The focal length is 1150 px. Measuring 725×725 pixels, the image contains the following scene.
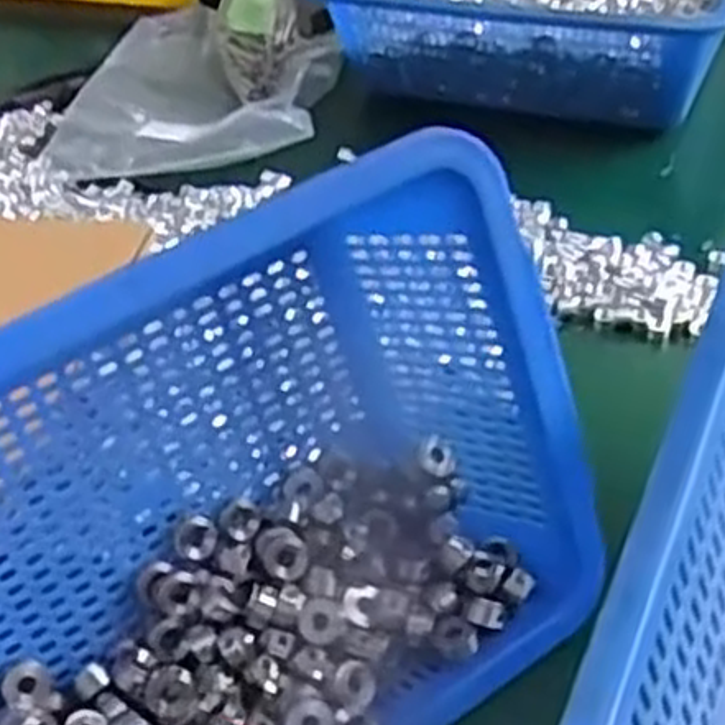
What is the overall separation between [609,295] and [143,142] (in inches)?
13.43

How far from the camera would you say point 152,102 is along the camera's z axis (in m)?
0.888

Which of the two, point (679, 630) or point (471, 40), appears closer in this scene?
point (679, 630)

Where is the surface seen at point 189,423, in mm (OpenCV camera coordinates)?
(-75, 27, 501)

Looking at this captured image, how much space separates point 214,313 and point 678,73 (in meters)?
0.416

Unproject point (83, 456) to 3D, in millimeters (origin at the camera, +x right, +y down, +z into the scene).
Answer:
(-116, 39, 478)

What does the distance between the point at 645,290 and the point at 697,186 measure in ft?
0.568

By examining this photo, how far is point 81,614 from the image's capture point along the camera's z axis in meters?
0.487

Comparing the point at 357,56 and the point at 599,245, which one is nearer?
the point at 599,245

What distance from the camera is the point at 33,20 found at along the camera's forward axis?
1.140 meters

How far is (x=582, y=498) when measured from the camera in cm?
49.0

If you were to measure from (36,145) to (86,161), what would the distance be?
50 millimetres

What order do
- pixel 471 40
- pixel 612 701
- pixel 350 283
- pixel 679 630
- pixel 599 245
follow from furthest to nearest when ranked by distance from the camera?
pixel 471 40, pixel 599 245, pixel 350 283, pixel 679 630, pixel 612 701

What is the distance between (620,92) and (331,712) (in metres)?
0.498

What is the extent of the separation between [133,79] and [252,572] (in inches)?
20.31

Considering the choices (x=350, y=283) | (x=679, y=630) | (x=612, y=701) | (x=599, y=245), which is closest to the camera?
(x=612, y=701)

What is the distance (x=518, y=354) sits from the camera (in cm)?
46.8

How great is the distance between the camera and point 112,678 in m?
0.474

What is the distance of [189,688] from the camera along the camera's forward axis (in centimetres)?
47.3

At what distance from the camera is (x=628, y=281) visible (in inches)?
26.71

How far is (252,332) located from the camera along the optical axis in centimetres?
50.7

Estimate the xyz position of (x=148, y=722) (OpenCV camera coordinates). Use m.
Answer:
(-0.087, 0.147, 0.462)

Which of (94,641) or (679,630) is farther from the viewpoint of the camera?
(94,641)
